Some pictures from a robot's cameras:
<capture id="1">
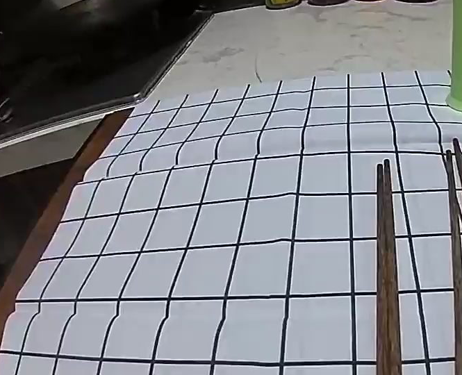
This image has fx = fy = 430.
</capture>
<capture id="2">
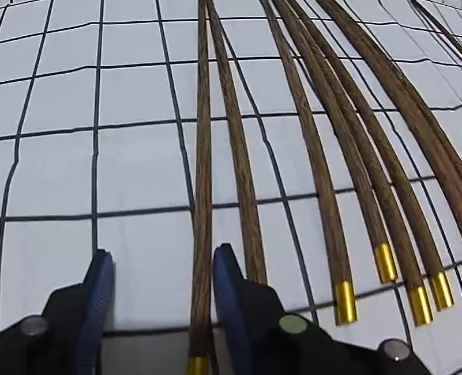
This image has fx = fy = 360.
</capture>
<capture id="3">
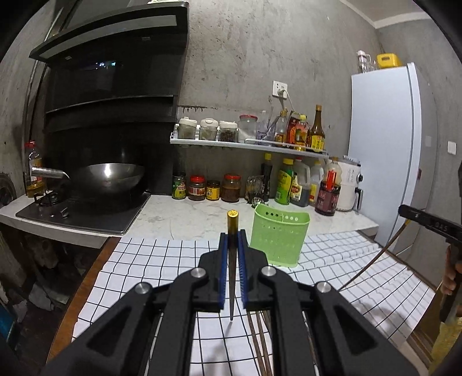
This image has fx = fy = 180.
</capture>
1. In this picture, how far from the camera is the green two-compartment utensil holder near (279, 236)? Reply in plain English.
That's 41.3 centimeters.
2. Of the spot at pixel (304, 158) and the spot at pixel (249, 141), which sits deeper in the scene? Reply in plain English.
It's the spot at pixel (304, 158).
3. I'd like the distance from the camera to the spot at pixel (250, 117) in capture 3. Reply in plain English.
75.3 centimeters, roughly.
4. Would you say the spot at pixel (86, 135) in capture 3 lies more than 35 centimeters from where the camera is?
Yes.
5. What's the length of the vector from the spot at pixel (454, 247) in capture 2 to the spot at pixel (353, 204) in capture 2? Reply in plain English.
About 6.1 centimeters, straight-line.
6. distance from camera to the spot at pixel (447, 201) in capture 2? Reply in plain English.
Somewhere near 16.4 centimeters.
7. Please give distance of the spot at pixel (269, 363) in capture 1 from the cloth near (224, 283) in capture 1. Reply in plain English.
Estimated: 6.8 centimeters.
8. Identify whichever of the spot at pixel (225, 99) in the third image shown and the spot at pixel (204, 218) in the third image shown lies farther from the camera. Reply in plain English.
My answer is the spot at pixel (225, 99) in the third image shown.
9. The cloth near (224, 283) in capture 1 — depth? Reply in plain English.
It's 27.4 centimeters away.
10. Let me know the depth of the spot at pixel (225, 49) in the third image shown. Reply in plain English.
The depth is 69.8 centimeters.
